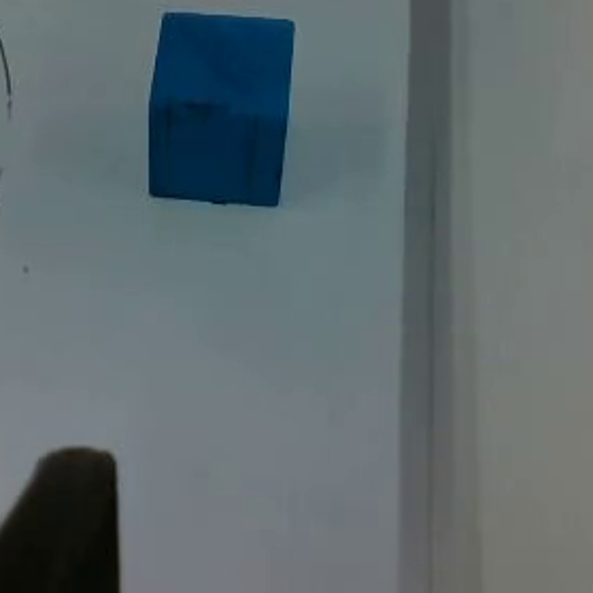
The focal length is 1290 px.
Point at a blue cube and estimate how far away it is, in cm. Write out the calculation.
Position in the image: (224, 69)
Edges: (212, 200), (225, 16)
Size in the image = √((225 − 212)² + (200 − 16)²) = 184 px
Actual size ≈ 6.8 cm
Depth = focal length × actual size ÷ size in the image = 1290 × 6.8 ÷ 184 = 47.7 cm
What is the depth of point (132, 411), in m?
0.425
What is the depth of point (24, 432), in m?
0.420
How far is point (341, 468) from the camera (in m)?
0.409
